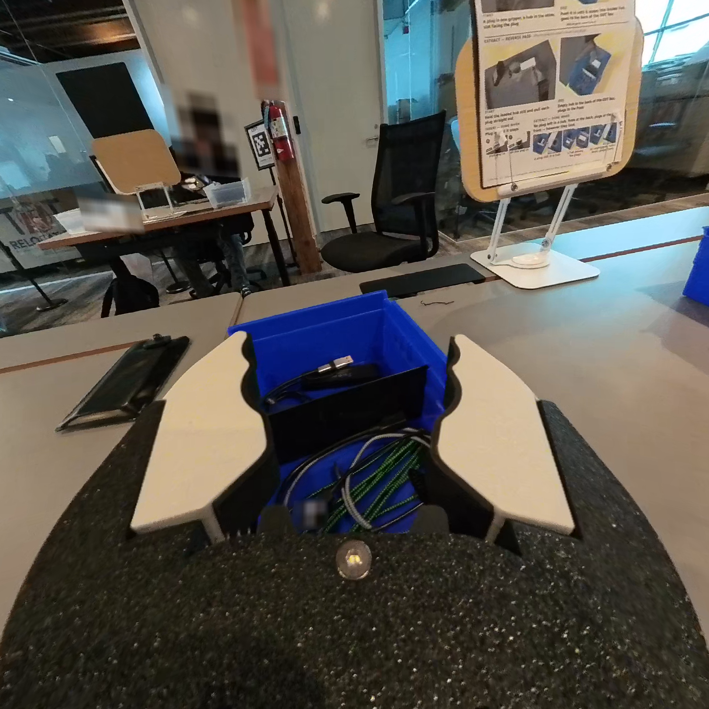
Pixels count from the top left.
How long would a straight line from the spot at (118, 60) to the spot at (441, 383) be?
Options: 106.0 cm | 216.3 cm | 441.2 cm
441.2 cm
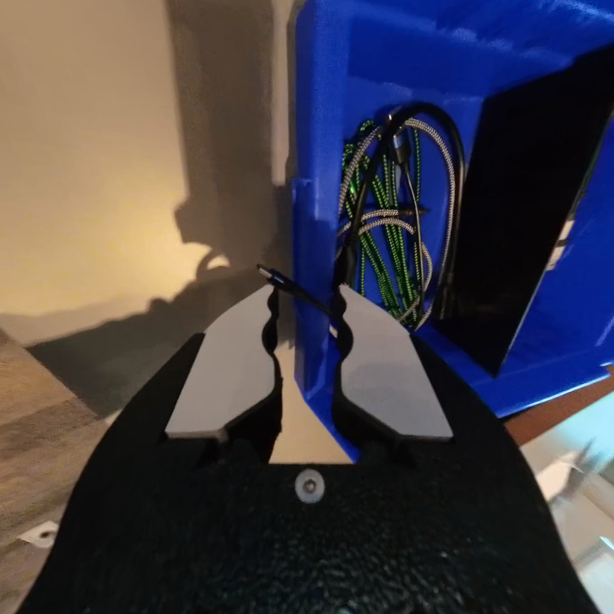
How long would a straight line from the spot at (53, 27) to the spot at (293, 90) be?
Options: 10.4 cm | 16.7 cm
10.4 cm
